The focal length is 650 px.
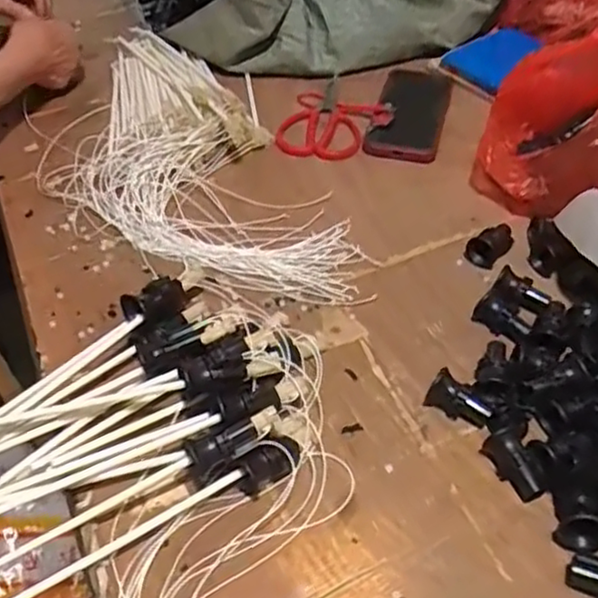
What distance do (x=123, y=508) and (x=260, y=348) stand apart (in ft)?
0.472

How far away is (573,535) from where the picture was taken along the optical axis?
1.375 ft

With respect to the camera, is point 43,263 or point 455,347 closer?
point 455,347

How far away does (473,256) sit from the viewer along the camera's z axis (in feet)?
1.928

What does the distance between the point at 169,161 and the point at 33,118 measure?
22.2 centimetres

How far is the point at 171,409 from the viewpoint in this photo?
0.473m

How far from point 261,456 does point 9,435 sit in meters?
0.176

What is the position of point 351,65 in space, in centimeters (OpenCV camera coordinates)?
(6.4, -28.7, 80.2)

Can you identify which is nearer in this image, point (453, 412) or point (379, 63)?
point (453, 412)

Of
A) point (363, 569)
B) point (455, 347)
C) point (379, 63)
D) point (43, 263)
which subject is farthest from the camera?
point (379, 63)

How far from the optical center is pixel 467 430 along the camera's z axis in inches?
18.99

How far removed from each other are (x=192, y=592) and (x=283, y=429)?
0.121m

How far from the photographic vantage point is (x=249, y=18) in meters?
0.746

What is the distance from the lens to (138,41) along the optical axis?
849 millimetres

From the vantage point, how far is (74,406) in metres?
0.463

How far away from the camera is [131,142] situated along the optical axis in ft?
2.191

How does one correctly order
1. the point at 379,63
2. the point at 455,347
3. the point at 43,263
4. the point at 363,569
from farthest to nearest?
1. the point at 379,63
2. the point at 43,263
3. the point at 455,347
4. the point at 363,569

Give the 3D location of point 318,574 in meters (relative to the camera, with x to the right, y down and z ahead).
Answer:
(0.012, 0.174, 0.411)

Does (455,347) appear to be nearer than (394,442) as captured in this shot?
No

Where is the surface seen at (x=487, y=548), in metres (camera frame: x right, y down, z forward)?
(0.123, 0.162, 0.423)

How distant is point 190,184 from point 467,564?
438 millimetres

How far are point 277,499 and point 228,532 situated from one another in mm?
38

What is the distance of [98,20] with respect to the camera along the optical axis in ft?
3.109
